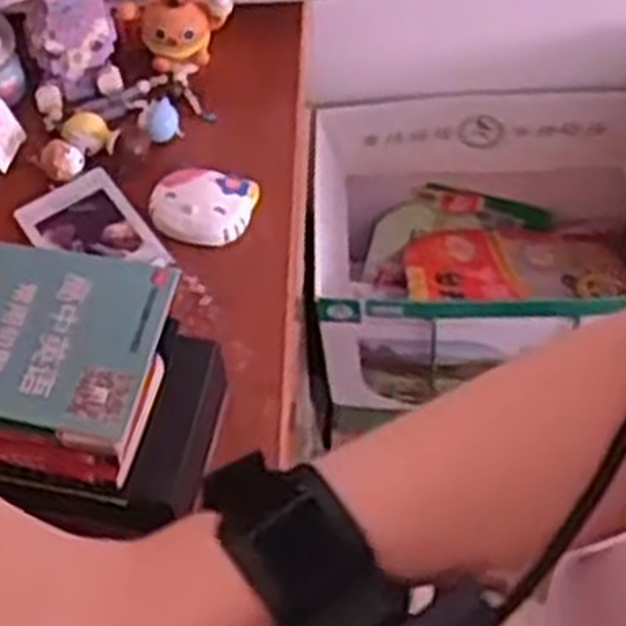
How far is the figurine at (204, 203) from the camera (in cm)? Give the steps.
Edge pixels: (148, 203), (258, 203)
Real span ~ 7.0 cm
Span in the image = 258 - 148 = 110 px
Focal length ~ 1120 px
Distance = focal length * real span / span in the image = 1120 * 7.0 / 110 = 71.3 cm
